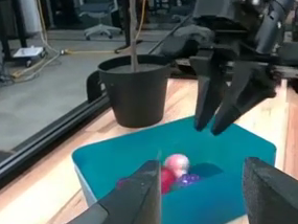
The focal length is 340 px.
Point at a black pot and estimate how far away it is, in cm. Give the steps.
Location: (135, 91)
Edge pixels: (105, 90), (165, 90)
Size in pixels = 165 - 105 = 60 px
Actual size ≈ 9.9 cm
Depth = focal length * actual size / size in pixels = 340 * 9.9 / 60 = 56.1 cm
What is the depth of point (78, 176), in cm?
33.3
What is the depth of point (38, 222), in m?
0.36
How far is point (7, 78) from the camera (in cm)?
381.7
